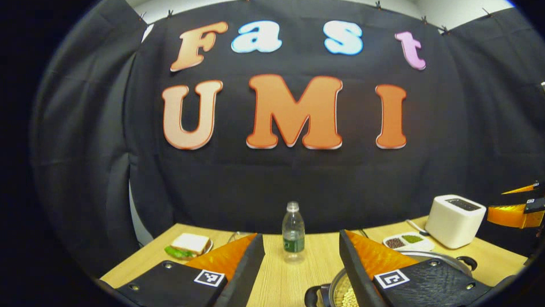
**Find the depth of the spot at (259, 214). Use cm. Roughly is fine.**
Roughly 62 cm from the viewpoint.

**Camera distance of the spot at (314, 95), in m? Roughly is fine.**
It's about 0.52 m away.

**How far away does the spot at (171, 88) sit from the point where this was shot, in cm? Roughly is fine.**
About 57 cm.

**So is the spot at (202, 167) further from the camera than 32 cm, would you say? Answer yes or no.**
Yes.

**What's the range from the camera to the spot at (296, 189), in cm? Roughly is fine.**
Estimated at 58 cm.

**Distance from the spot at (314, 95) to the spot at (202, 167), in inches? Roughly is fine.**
Looks like 18 in.

